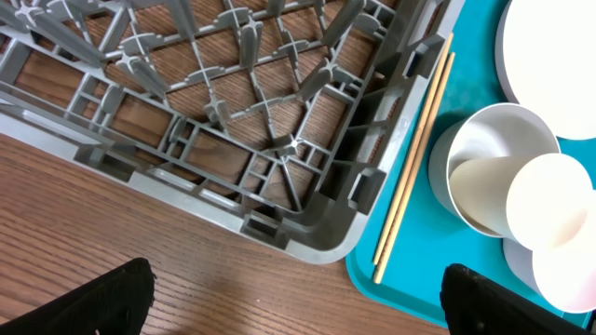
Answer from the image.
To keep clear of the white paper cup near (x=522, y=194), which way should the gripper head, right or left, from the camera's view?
left
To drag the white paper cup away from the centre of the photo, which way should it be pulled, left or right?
right
